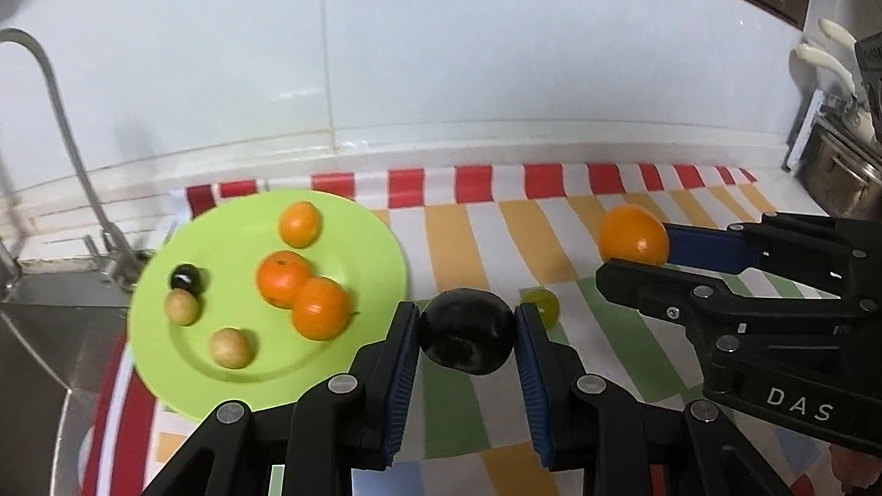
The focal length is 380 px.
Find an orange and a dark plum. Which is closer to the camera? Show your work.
Orange: pixel (634, 234), depth ~ 14.4 cm
Dark plum: pixel (468, 330), depth ~ 10.7 cm
Compare the depths: 10.7 < 14.4
Answer: dark plum
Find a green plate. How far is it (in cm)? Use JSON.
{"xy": [372, 267], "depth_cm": 26.4}
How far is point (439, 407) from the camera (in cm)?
19.8
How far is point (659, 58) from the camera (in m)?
0.354
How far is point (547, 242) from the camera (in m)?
0.319
